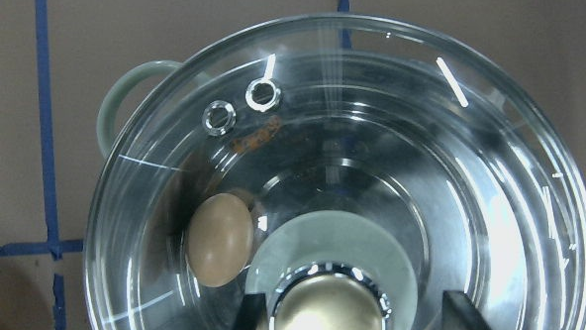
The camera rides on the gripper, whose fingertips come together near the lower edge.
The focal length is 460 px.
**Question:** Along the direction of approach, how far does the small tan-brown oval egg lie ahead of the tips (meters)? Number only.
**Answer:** 0.123

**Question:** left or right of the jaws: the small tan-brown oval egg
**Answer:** left

